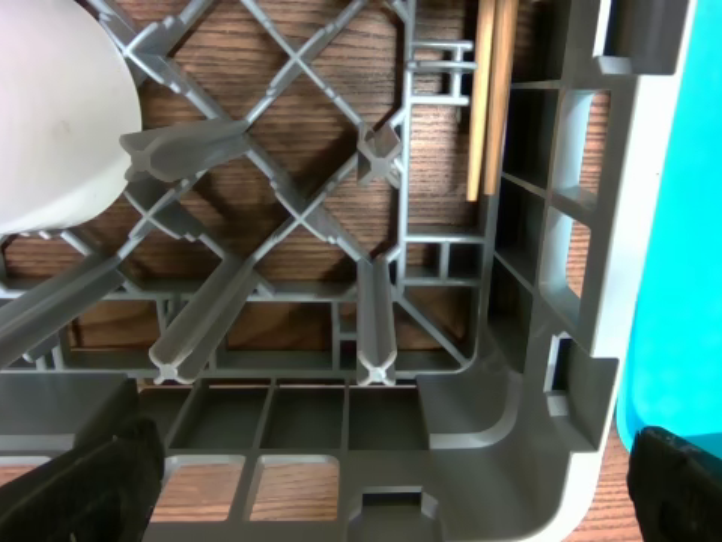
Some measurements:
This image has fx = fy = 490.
[request] Distance of the wooden chopstick @ (482,91) from the lens? Measure in millimeters.
[reply] Approximately 166 mm.
[request] Distance of the spot at pixel (424,47) from the lens? Measure in millimeters.
[reply] Approximately 170 mm.
[request] Distance of the spot at pixel (579,23) from the lens? Measure in millimeters.
[reply] Approximately 122 mm.
[request] Distance of the spot at pixel (581,268) from the lens? Measure in millimeters.
[reply] Approximately 217 mm.
[request] Distance of the spot at pixel (551,276) from the lens? Measure in millimeters.
[reply] Approximately 147 mm.
[request] Distance of the spot at pixel (602,249) from the lens? Measure in millimeters.
[reply] Approximately 110 mm.
